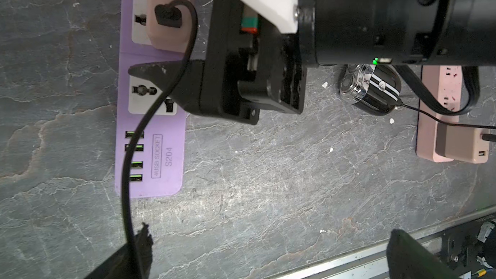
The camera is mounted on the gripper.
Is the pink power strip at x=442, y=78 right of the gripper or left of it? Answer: That's right.
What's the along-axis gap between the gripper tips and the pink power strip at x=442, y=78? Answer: I'd say 9.0 in.
